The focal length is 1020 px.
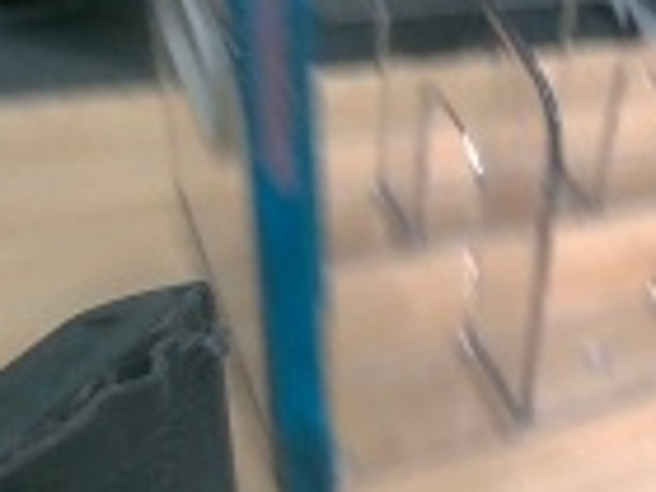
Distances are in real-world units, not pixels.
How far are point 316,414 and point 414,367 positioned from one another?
0.605ft

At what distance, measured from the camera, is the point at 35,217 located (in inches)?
16.50

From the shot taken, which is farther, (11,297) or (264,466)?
(11,297)

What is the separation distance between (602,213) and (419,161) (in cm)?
8.1

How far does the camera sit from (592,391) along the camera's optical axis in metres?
0.335

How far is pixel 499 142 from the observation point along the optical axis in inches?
17.29

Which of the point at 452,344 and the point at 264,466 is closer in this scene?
the point at 264,466

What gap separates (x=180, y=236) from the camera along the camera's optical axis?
16.17 inches

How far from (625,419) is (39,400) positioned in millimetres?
284

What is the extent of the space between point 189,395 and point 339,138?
0.380 metres

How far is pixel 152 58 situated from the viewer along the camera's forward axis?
1.850m

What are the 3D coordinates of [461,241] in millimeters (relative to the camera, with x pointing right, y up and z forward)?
(53, 2, 400)

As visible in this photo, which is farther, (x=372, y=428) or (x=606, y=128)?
(x=606, y=128)

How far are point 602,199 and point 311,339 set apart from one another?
29.3 cm

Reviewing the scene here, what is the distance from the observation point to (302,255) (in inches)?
5.81

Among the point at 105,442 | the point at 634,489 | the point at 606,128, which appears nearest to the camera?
the point at 105,442

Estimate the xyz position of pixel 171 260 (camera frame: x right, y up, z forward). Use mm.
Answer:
(-55, -5, 399)

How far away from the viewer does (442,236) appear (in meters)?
0.404

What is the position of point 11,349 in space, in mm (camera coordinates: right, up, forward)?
(-99, -34, 363)

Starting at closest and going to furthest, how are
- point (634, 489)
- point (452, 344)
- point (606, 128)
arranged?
point (634, 489)
point (452, 344)
point (606, 128)

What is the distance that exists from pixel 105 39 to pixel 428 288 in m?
1.621

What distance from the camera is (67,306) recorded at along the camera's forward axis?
380mm

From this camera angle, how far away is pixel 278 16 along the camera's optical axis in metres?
0.124
